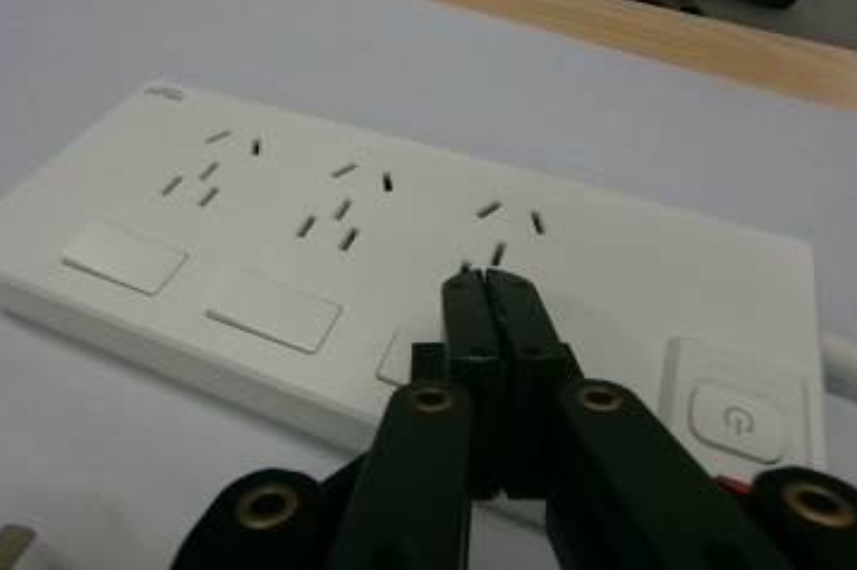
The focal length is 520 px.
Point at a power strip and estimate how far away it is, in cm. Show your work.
Location: (238, 240)
Endpoints: (1, 203), (822, 402)
Apparent size = √((822 - 1)² + (402 - 203)²) = 845 px
True size ≈ 21.0 cm
Distance = focal length × true size / apparent size = 520 × 21.0 / 845 = 12.9 cm
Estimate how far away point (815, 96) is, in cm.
25.1
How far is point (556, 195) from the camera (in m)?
0.145
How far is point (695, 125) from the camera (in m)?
0.204
